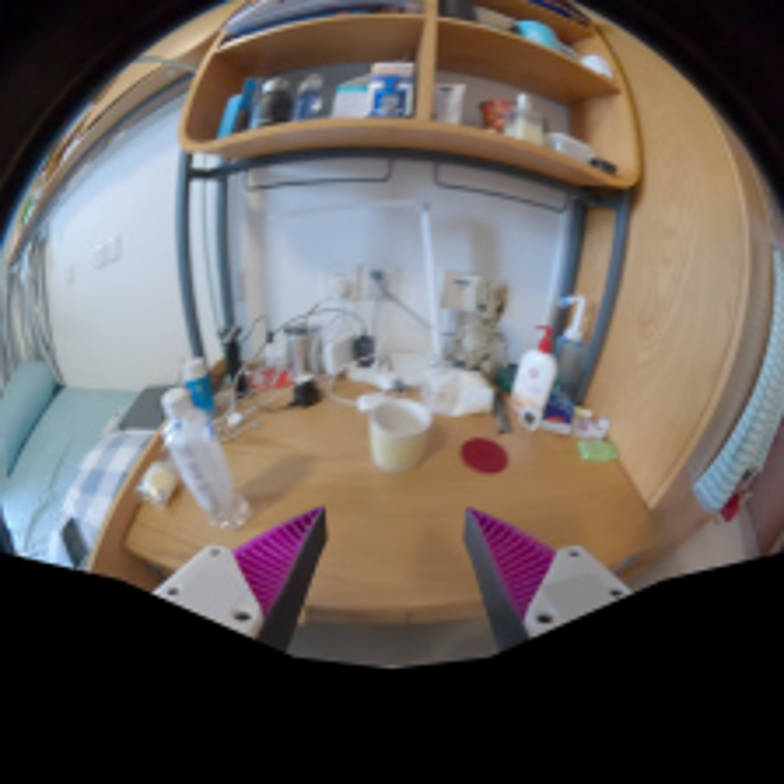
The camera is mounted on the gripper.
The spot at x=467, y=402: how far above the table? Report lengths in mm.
About 28 millimetres.
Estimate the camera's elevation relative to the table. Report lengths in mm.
About 358 millimetres.
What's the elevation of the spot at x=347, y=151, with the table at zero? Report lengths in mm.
About 490 millimetres.
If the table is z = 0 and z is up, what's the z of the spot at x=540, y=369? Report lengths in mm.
About 116 millimetres.
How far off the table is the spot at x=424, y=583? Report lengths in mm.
About 0 millimetres.
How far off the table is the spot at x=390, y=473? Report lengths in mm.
About 0 millimetres.
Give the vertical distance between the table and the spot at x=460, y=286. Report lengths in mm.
About 213 millimetres.
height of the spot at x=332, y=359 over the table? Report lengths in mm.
About 66 millimetres.
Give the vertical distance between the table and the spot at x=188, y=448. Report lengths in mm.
About 158 millimetres.
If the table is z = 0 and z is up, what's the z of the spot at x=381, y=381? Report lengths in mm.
About 19 millimetres.
